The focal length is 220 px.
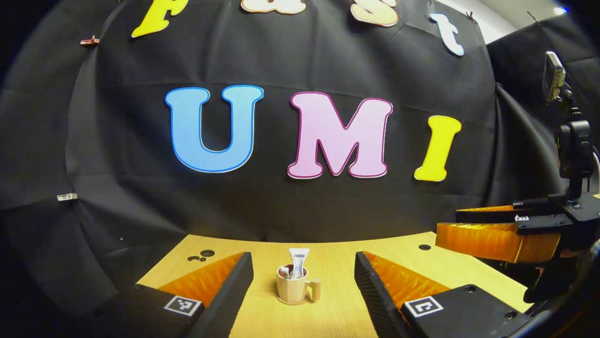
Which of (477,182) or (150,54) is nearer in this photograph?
(150,54)

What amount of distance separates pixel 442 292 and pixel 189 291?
12.7cm

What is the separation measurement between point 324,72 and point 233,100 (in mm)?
319

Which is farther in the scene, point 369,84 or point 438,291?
point 369,84

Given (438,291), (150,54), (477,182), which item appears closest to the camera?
(438,291)

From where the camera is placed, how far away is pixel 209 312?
69 mm

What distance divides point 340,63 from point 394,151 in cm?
40.8

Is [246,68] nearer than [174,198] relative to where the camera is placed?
Yes

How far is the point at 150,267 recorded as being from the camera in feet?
2.161

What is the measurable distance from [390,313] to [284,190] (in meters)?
0.674

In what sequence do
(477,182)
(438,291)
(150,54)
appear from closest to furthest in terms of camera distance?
(438,291), (150,54), (477,182)

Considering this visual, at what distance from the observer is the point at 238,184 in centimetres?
70.8

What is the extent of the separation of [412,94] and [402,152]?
10.01 inches

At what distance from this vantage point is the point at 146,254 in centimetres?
67.0

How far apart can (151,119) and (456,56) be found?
127.4 cm

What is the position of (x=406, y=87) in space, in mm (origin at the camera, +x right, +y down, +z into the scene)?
(391, -337, 662)

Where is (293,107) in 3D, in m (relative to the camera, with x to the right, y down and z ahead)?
(-0.022, -0.221, 0.653)

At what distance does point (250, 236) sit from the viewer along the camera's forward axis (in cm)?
82.9

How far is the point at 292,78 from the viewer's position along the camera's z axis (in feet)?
2.070

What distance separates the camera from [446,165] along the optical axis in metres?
0.761

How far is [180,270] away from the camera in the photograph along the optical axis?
535 millimetres

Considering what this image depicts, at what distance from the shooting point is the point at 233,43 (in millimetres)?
581

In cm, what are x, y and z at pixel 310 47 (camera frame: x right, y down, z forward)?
(3.3, -46.7, 61.2)
